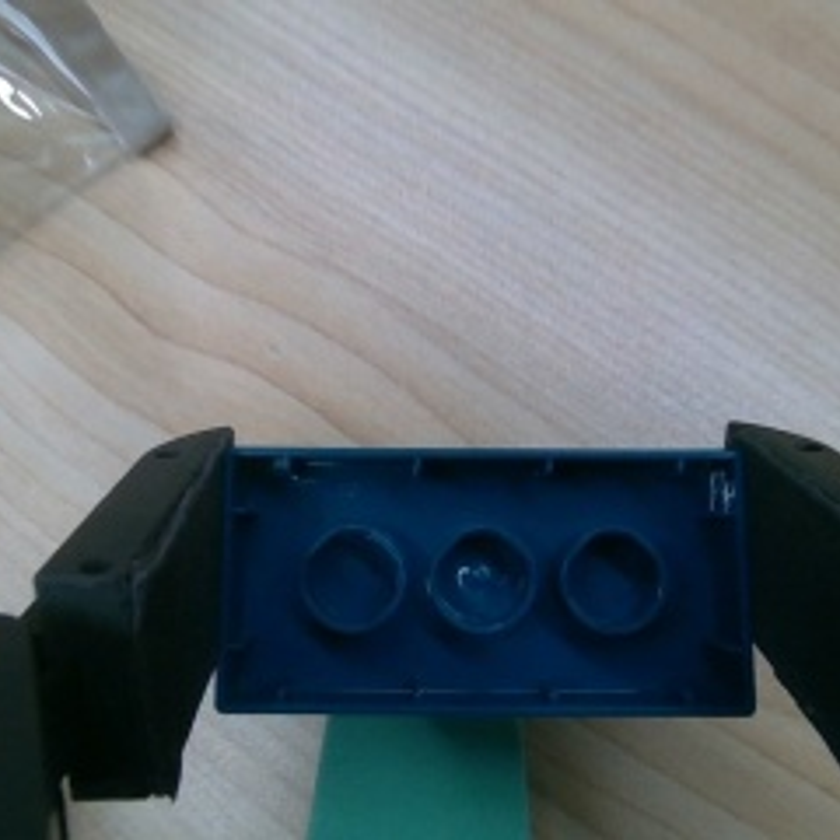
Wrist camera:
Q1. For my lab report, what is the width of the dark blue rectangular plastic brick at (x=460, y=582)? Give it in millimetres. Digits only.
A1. 26

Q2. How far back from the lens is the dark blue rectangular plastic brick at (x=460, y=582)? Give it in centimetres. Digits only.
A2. 7.9

